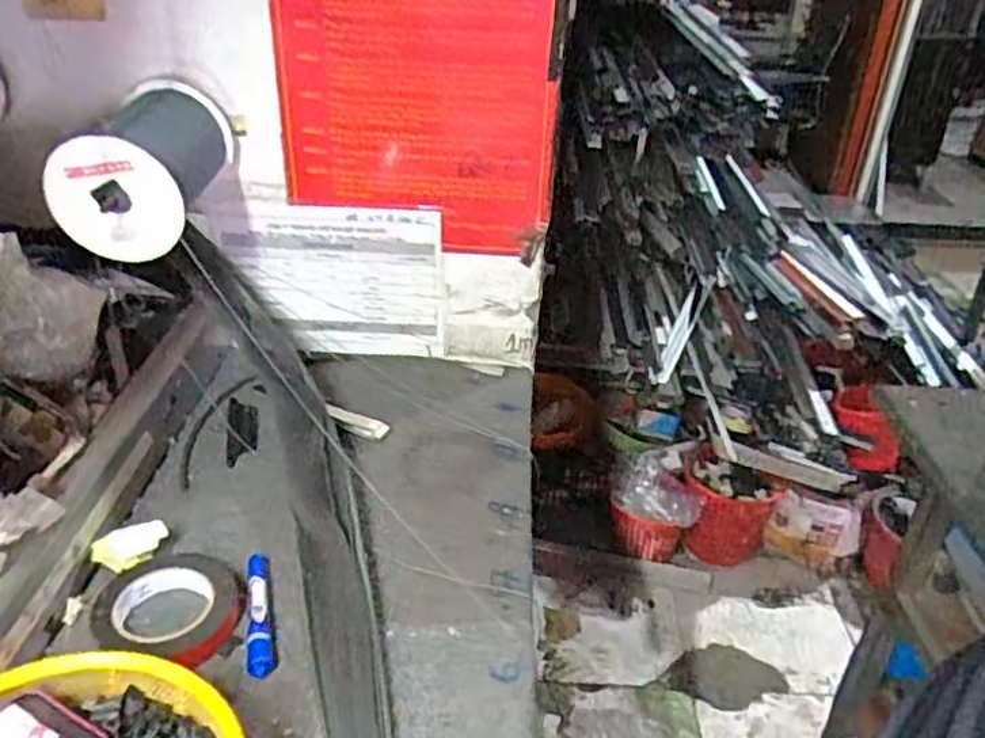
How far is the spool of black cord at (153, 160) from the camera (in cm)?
82.2
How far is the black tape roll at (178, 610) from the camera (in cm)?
70.1
